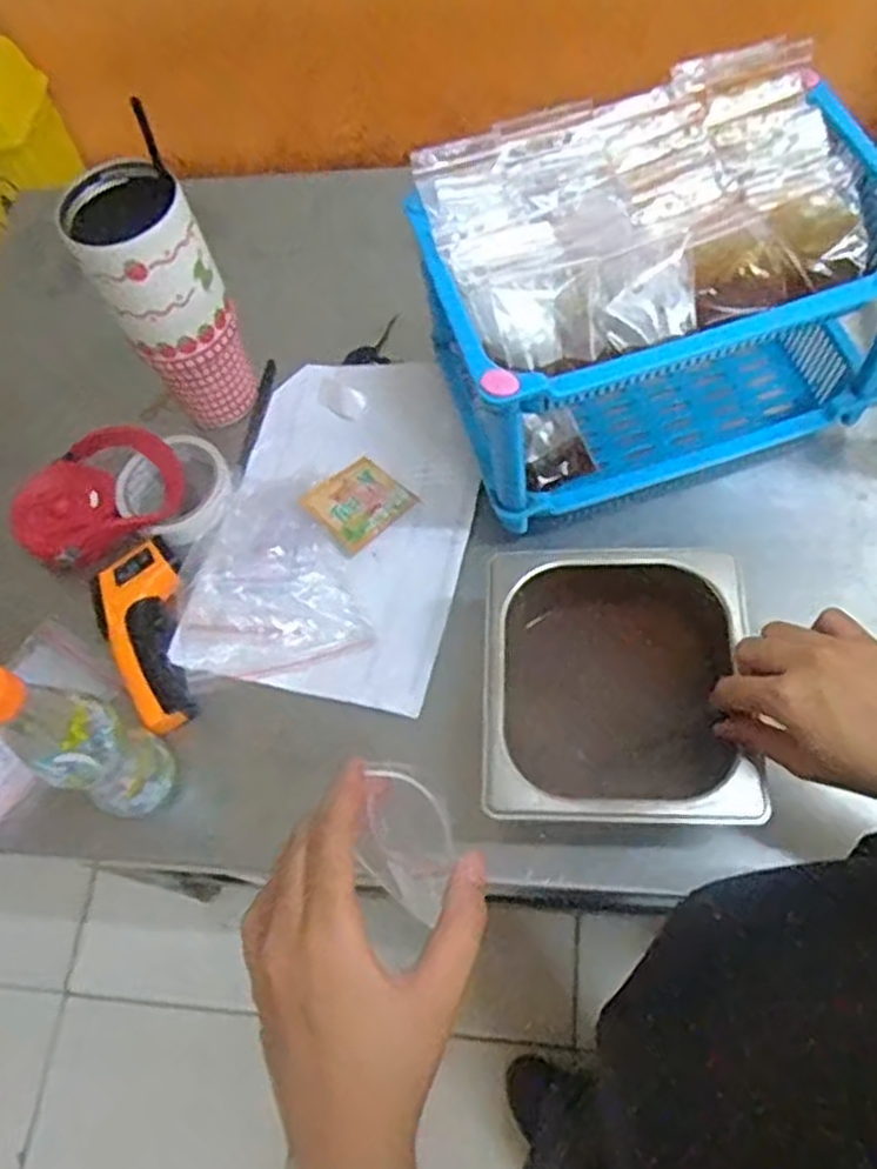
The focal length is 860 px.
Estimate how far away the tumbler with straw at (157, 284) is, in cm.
68.7
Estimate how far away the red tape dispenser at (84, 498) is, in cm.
73.6
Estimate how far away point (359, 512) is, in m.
0.707
